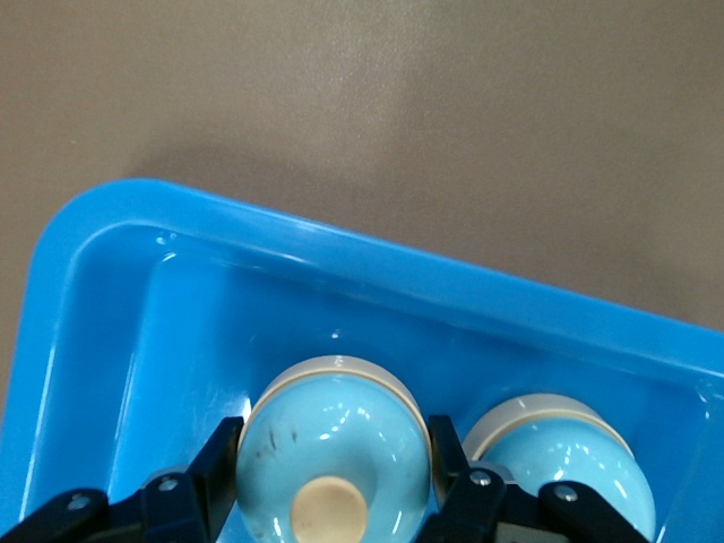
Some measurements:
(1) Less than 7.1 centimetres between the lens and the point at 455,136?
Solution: no
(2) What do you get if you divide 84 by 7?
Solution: 12
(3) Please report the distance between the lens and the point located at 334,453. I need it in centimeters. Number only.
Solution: 11.3
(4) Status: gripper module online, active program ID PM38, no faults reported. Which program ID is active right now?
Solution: PM38
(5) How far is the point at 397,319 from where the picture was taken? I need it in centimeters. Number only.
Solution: 16.4
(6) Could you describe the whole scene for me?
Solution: A bright blue plastic tray sits on a plain brownish surface. Inside it are two glossy light-blue rounded objects with cream rims, which look like upside-down bowls or cups. Black gripper fingers reach in from the bottom edge, around the nearer one.
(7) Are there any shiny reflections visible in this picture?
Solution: Yes, on the glossy objects and tray
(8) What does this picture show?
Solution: It shows a black gripper at two glossy light-blue, cream-rimmed rounded objects in a blue plastic tray on a brownish surface.
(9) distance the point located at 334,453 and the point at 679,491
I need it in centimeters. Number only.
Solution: 14.4
